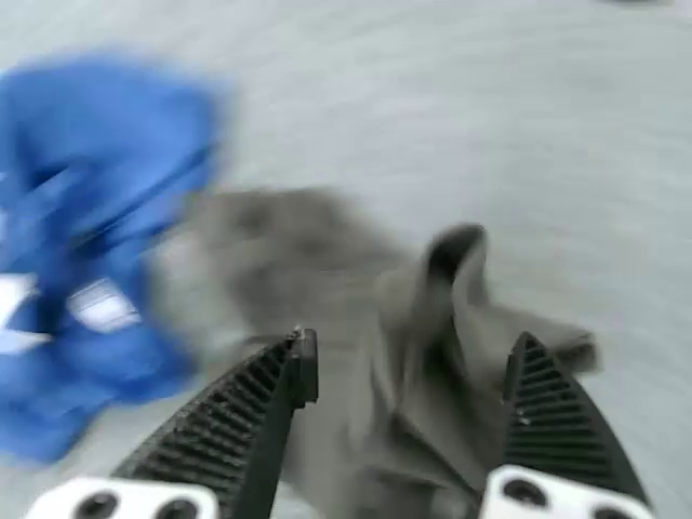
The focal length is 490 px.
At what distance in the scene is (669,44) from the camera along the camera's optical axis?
364mm

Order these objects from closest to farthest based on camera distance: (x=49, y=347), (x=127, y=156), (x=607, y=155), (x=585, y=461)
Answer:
(x=585, y=461), (x=49, y=347), (x=127, y=156), (x=607, y=155)

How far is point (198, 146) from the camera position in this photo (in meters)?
0.302

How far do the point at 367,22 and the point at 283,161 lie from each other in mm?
115

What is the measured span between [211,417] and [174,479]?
1.5 cm

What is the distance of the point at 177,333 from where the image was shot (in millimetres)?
288

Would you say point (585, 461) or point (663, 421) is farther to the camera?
point (663, 421)

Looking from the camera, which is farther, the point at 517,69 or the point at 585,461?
the point at 517,69

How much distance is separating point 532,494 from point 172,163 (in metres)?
0.275

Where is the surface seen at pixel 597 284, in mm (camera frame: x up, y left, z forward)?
(-20, -174, 327)

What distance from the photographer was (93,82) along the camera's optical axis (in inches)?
11.79

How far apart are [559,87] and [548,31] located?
0.138 feet

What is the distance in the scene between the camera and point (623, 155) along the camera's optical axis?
345mm

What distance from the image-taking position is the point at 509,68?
34.4 cm

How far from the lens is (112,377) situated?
268 mm

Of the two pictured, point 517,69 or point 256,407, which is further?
point 517,69

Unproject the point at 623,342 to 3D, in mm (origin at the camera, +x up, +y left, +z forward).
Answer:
(-57, -189, 323)

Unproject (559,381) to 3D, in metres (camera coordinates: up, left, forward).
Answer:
(-0.026, -0.047, 0.102)

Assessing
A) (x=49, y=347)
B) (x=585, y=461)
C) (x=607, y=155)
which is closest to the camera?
(x=585, y=461)

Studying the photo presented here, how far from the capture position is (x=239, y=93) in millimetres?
317

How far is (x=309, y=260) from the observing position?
0.948 feet

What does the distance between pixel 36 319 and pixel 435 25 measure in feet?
1.017

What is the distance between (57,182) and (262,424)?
0.820 ft
